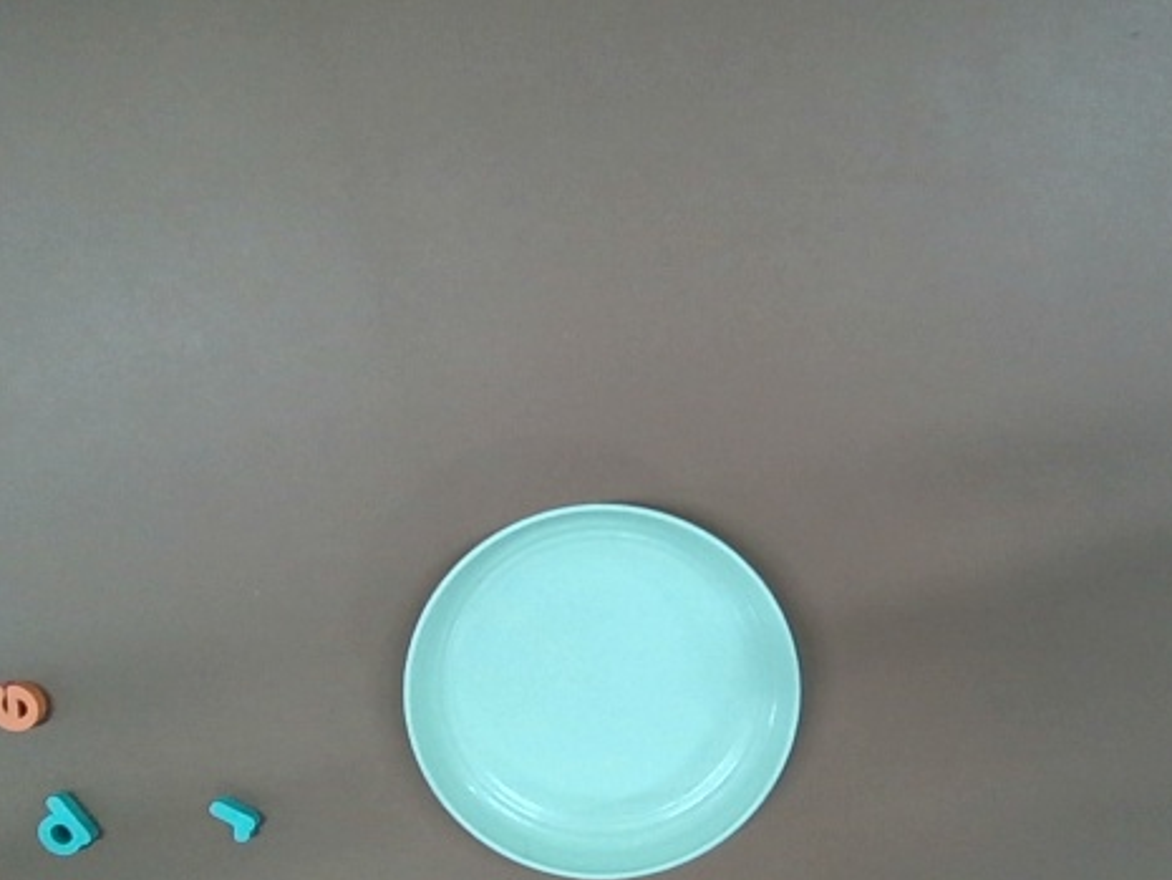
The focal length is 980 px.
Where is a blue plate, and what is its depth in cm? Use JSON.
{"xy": [601, 692], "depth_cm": 51.0}
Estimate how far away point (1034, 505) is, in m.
0.499
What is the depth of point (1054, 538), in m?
0.503
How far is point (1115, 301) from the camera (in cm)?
47.7
